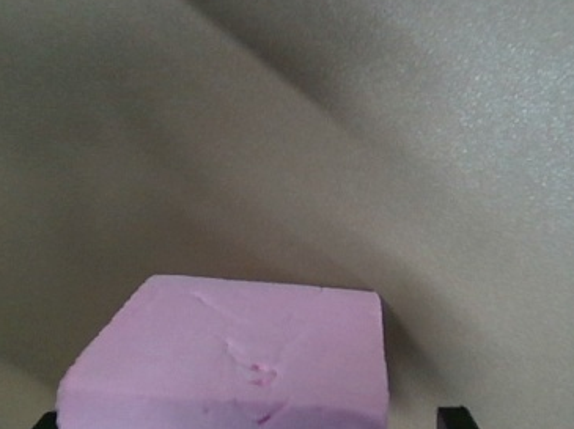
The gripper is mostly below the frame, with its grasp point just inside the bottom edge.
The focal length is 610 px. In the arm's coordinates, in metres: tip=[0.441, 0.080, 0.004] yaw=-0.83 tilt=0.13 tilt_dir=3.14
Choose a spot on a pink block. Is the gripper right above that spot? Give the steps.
Pink block: pixel (224, 409)
Going straight down, the gripper lands at: (263, 398)
Offset right in the picture ≈ 0.002 m
Offset up in the picture ≈ 0.035 m
Picture right, in the arm's axes = (cos(yaw), sin(yaw)) = (cos(-0.83), sin(-0.83)) = (0.675, -0.738)
Picture up, in the arm's axes = (-sin(yaw), cos(yaw)) = (0.738, 0.675)
Move = offset right * picture right + offset up * picture up = 0.002 * (0.675, -0.738) + 0.035 * (0.738, 0.675) = (0.027, 0.022) m
Target = tip + move = (0.441, 0.080) + (0.027, 0.022) = (0.468, 0.102) m
Length of the move = sqrt(0.027^2 + 0.022^2) = 0.035 m
Lined up (within 0.02 m)? 0.035 >= 0.02, so no
